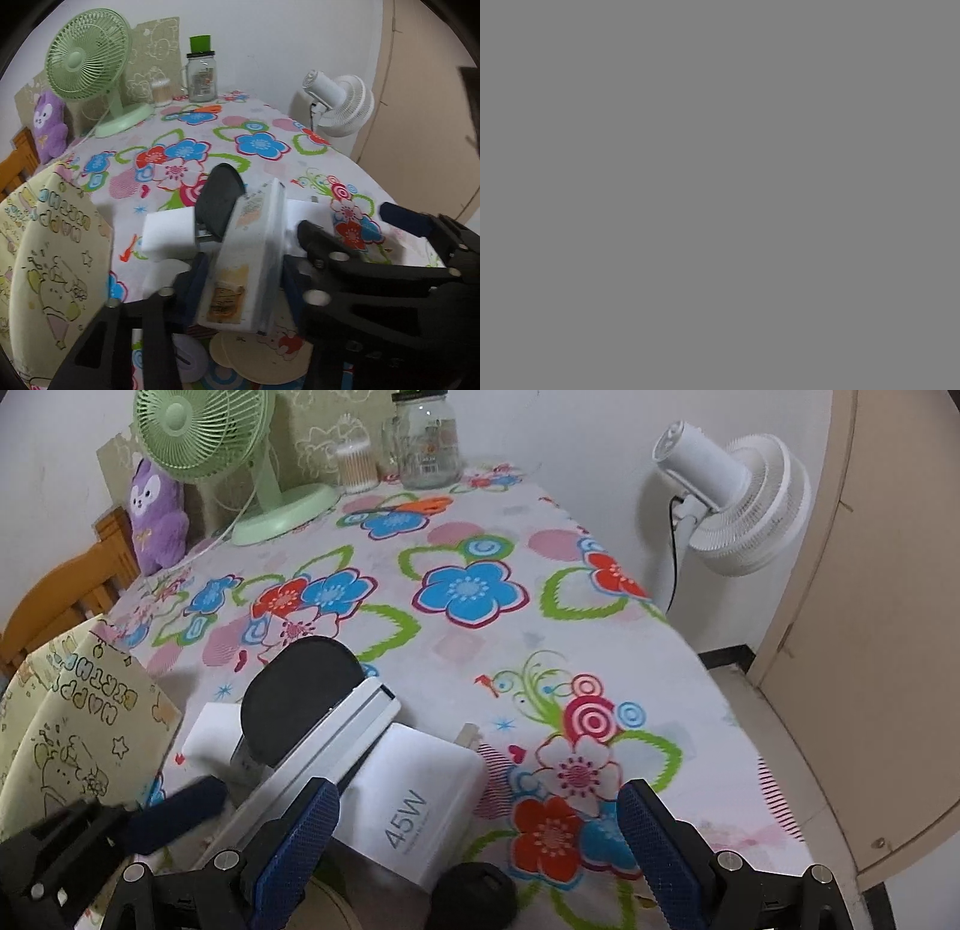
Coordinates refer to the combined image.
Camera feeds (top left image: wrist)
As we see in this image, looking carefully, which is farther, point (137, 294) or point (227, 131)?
point (227, 131)

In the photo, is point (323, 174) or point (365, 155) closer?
point (323, 174)

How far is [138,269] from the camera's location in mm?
141

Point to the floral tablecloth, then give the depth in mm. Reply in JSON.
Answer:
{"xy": [257, 144], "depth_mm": 271}

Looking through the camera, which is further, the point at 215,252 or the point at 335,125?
the point at 335,125

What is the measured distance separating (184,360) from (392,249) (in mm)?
223

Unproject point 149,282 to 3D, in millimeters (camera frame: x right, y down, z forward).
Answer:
(-68, 54, 117)

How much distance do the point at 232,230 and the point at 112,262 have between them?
0.126m

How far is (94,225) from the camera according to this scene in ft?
0.412

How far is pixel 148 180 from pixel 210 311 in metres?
0.187

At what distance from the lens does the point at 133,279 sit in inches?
5.26

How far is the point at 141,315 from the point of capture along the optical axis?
62 mm

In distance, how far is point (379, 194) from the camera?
0.208 meters

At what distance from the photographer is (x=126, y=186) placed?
210 mm

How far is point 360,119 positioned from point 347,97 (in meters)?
0.102

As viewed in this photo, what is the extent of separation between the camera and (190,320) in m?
0.074

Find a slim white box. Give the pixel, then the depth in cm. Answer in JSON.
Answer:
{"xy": [249, 255], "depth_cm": 10.8}

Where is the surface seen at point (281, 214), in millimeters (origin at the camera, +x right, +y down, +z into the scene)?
(29, 3, 131)

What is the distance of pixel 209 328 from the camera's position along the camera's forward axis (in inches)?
4.45
